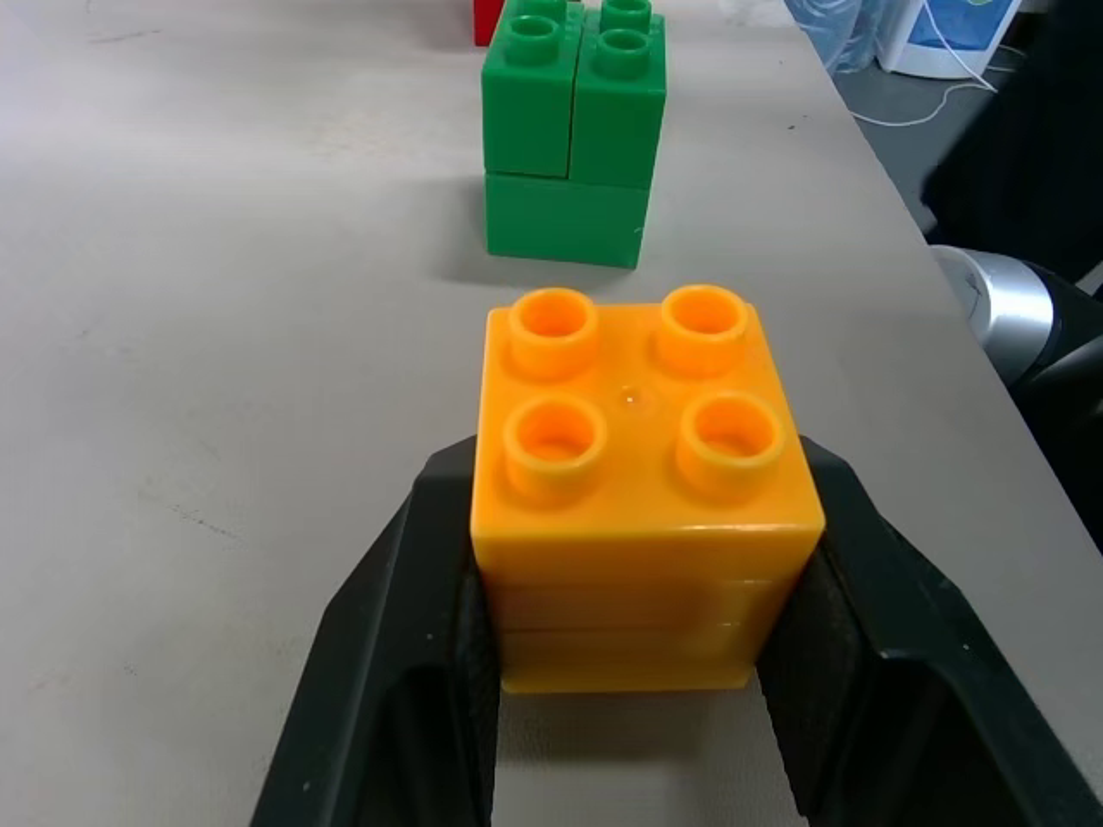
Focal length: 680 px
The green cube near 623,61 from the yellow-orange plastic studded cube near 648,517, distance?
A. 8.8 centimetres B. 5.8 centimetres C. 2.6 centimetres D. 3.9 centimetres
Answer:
A
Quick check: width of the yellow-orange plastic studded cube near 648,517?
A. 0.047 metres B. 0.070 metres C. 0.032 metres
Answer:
C
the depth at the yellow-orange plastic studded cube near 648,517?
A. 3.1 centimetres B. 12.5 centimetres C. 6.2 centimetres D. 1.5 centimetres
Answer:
C
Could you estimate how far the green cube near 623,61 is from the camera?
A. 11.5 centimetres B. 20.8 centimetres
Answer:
A
